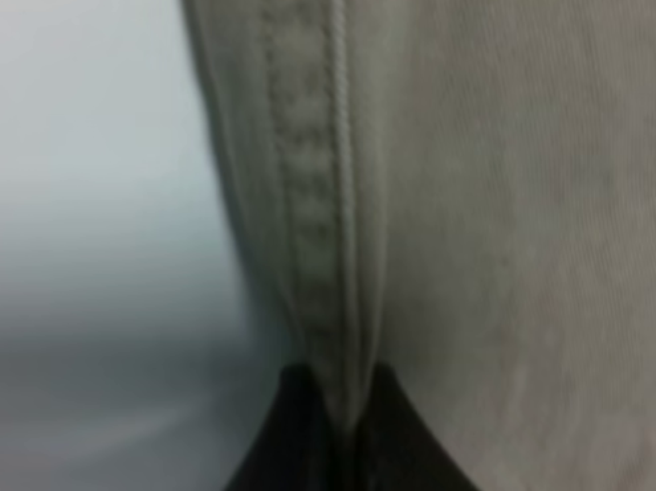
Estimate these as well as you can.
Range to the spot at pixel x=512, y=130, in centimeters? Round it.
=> ~11 cm
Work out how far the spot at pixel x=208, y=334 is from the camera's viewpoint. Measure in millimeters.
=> ~116 mm
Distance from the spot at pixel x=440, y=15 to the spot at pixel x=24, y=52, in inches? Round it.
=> ~2 in
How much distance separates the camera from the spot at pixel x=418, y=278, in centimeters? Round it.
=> ~12 cm
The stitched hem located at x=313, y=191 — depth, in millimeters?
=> ~107 mm
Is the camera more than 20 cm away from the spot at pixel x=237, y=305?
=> no
